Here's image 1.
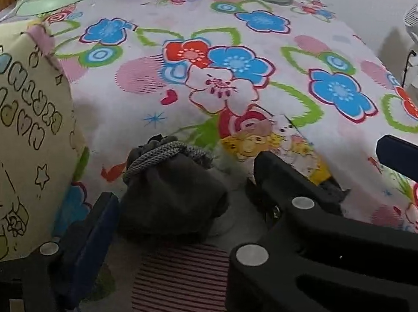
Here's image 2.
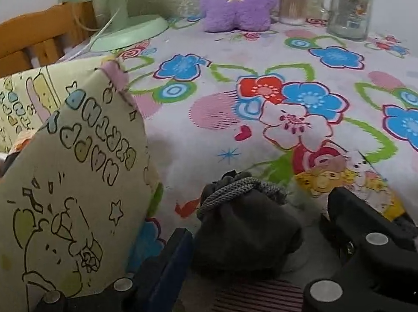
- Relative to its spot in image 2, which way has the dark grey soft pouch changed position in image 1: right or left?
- Left.
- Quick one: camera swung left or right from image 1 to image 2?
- Left.
